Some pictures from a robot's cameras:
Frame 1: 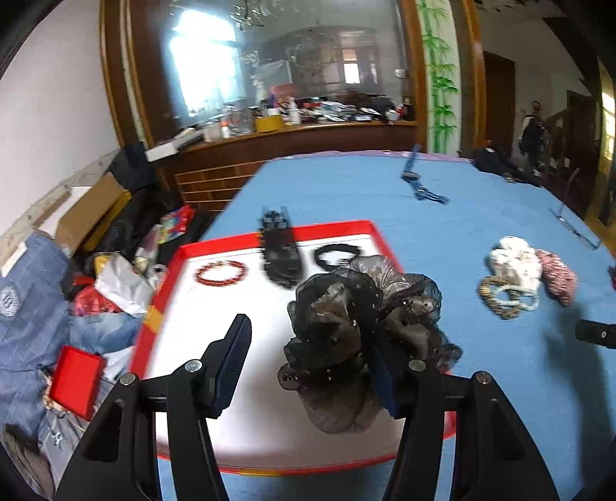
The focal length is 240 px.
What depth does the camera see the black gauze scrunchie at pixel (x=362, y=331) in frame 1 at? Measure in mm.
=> 101 millimeters
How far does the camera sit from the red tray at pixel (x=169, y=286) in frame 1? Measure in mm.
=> 256 millimeters
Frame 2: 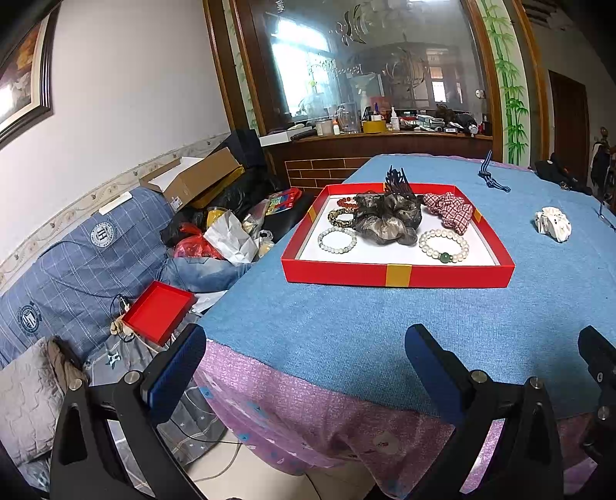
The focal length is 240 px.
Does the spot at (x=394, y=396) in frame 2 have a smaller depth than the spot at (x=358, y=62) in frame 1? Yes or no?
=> yes
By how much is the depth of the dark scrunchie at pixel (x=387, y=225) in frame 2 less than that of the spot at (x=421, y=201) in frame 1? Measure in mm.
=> 103 millimeters
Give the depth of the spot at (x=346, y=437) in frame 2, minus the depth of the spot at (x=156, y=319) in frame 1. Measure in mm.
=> -89 millimeters
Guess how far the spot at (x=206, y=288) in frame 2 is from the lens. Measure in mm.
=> 835 millimeters
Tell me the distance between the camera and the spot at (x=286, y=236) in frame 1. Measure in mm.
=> 277 millimeters
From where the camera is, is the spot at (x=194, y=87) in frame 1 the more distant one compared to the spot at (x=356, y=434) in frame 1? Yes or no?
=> yes
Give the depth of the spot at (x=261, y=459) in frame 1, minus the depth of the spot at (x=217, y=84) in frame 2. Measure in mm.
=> -1225 millimeters
